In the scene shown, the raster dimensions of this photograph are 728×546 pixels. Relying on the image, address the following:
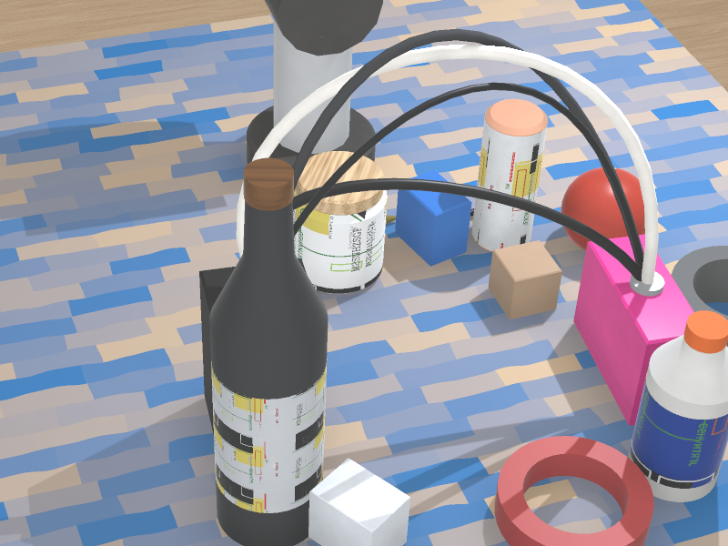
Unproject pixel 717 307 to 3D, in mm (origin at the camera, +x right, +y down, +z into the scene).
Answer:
(303, 29, 1249)

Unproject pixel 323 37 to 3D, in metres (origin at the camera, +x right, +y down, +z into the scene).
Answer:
(-0.035, -0.201, 1.244)

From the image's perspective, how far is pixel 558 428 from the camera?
44.53 inches

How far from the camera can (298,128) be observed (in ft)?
4.339

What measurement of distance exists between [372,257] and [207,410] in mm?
200

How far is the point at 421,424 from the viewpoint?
1128mm

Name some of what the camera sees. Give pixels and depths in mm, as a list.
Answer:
- can (509, 171): 1230 mm

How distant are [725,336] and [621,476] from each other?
0.445 feet

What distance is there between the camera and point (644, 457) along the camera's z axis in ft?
3.508

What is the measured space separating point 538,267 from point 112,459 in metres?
0.382

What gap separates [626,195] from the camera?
4.104ft

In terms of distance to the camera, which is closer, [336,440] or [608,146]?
[336,440]

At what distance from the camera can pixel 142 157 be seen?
138.3 cm

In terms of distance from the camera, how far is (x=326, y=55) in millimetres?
1275

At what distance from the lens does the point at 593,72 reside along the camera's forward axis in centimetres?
153.2

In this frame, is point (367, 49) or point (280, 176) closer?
point (280, 176)

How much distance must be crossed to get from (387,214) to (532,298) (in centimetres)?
18.1
